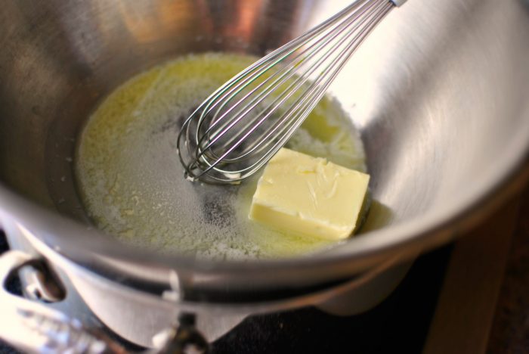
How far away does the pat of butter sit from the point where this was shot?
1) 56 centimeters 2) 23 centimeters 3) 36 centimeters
3) 36 centimeters
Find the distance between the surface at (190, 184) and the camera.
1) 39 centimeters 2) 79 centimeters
1) 39 centimeters
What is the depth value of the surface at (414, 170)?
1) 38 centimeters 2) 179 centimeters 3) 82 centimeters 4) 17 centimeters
1) 38 centimeters
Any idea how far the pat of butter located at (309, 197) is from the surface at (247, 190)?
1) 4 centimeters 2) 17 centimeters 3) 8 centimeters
1) 4 centimeters
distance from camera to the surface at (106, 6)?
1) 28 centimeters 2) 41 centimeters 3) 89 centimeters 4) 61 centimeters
2) 41 centimeters
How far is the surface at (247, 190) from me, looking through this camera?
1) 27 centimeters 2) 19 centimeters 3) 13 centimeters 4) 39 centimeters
4) 39 centimeters
